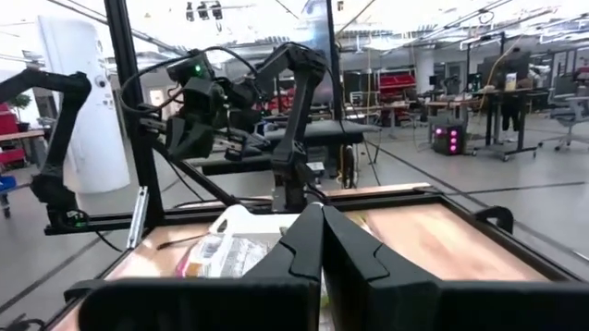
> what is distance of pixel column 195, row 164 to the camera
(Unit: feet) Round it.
Approximately 4ft.
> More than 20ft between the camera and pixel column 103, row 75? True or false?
false
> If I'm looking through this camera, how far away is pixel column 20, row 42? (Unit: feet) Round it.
Close to 13ft.
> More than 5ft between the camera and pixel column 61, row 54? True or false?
true
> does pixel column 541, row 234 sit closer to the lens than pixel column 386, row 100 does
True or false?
true
